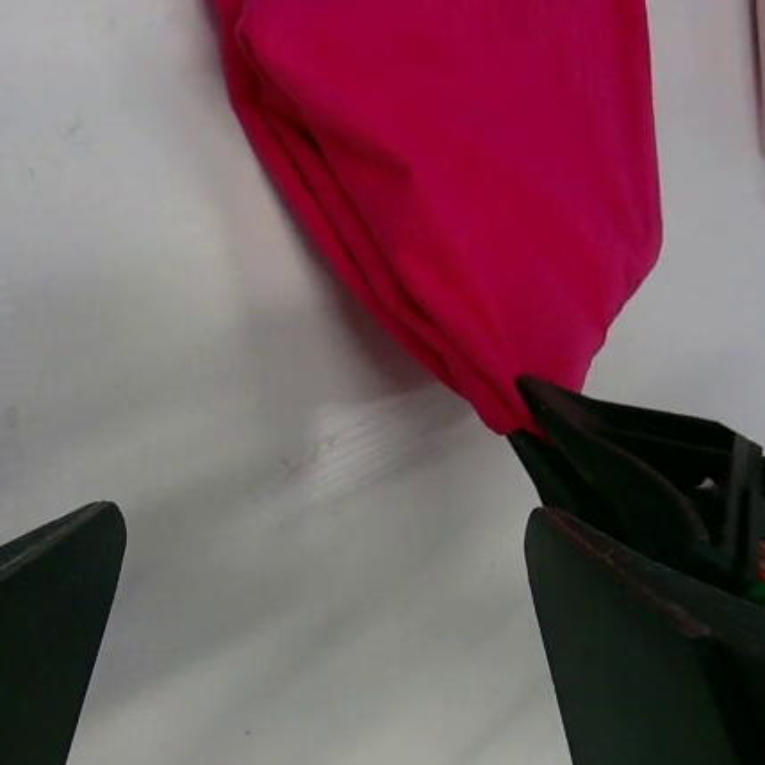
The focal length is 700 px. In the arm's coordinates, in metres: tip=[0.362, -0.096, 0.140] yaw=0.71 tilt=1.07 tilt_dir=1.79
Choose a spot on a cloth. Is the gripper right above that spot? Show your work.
Cloth: pixel (460, 150)
Going straight down, the gripper lands at: (112, 488)
Offset right in the picture ~ 0.133 m
Offset up in the picture ~ 0.140 m
Picture right, in the arm's axes = (cos(yaw), sin(yaw)) = (cos(0.71), sin(0.71)) = (0.758, 0.652)
Picture up, in the arm's axes = (-sin(yaw), cos(yaw)) = (-0.652, 0.758)
Move = offset right * picture right + offset up * picture up = 0.133 * (0.758, 0.652) + 0.140 * (-0.652, 0.758) = (0.010, 0.193) m
Goal = tip + move = (0.362, -0.096) + (0.010, 0.193) = (0.372, 0.097) m
Distance to move = sqrt(0.010**2 + 0.193**2) = 0.193 m
Lined up (within 0.02 m)? 0.193 >= 0.02, so no
